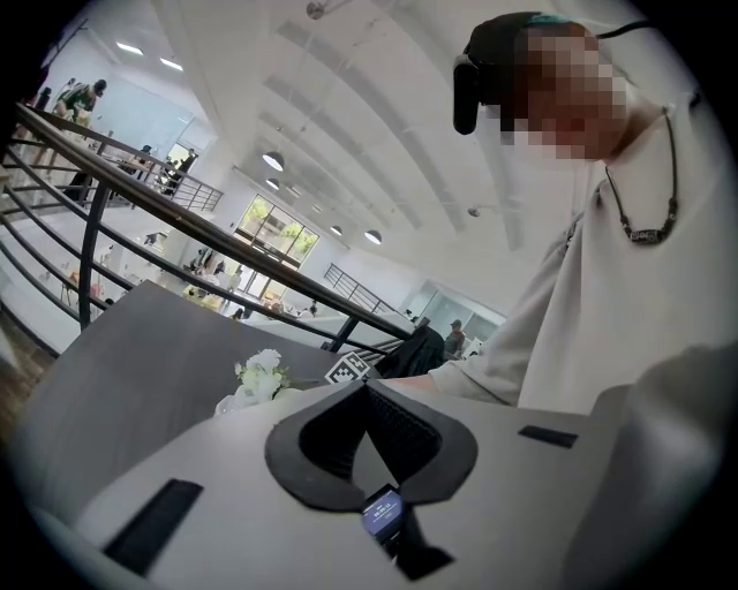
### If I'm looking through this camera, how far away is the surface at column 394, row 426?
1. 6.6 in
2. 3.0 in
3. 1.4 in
2

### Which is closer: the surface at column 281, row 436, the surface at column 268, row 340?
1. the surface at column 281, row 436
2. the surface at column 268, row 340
1

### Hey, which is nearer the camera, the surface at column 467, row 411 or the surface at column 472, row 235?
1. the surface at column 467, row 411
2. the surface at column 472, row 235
1

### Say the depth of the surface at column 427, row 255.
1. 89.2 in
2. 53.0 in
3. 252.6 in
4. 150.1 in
4

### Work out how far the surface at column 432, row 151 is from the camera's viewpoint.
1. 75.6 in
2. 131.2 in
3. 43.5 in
1

